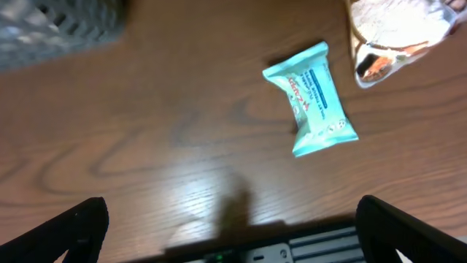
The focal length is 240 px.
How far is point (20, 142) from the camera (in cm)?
36.5
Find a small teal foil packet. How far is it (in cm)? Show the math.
Position in the image: (312, 98)
Opposite edges: (294, 56), (324, 148)
Size in the image = √((324 − 294)² + (148 − 56)²) = 97 px
Physical size ≈ 12.2 cm
Depth = focal length × physical size / size in the image = 240 × 12.2 / 97 = 30.2 cm
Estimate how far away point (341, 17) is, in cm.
30.2
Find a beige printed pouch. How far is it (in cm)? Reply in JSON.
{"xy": [395, 29], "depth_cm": 27.7}
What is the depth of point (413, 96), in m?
0.309
